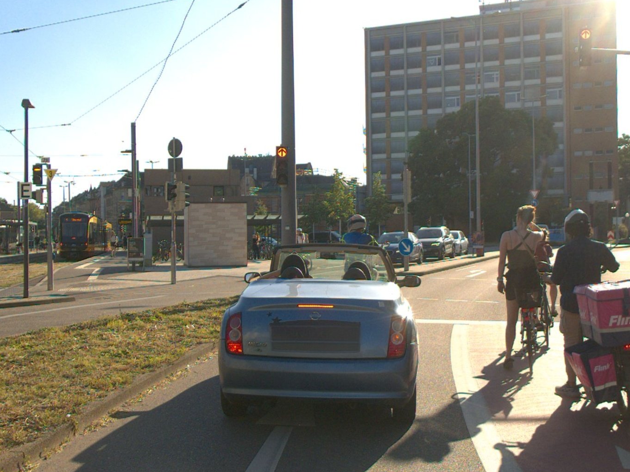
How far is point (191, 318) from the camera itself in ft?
38.0

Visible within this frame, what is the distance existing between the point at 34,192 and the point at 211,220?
1668cm

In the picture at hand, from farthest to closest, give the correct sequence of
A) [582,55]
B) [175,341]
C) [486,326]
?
[582,55] > [486,326] > [175,341]

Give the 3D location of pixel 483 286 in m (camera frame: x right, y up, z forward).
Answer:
(4.74, -1.36, 21.03)

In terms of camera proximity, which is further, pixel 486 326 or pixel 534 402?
pixel 486 326

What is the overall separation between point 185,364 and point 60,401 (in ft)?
7.52

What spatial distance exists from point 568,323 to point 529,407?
95cm

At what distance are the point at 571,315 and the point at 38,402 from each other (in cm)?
491

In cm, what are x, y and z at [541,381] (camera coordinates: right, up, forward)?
(238, -146, 787)

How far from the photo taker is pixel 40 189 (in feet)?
59.9

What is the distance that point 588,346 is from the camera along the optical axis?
6.44 metres

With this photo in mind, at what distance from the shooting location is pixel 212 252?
3448cm

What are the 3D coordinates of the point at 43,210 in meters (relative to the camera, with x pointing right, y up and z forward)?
(-7.82, 0.70, 21.52)

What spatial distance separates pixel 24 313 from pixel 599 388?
12.1 metres

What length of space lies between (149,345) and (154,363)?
122cm

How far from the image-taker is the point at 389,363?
223 inches

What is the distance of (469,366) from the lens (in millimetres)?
8751

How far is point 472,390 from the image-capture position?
7.51 m

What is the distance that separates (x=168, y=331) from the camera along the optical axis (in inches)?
410

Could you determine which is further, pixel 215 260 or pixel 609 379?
pixel 215 260

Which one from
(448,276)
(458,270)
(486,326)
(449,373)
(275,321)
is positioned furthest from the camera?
(458,270)

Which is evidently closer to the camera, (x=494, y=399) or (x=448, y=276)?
(x=494, y=399)

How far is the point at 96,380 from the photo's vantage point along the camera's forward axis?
23.2ft
